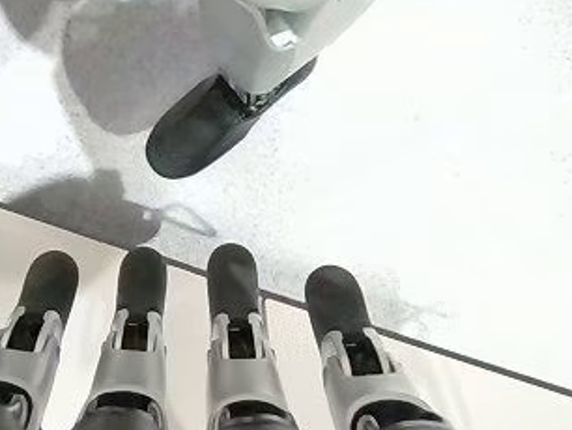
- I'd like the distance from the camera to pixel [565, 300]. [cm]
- ~63.0cm.
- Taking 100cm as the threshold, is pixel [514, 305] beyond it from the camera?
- No.
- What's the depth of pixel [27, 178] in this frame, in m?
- ~0.551m.
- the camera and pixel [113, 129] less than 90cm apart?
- Yes.
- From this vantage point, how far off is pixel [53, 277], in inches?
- ~4.9in.
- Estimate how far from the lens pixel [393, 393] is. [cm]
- ~9.9cm.
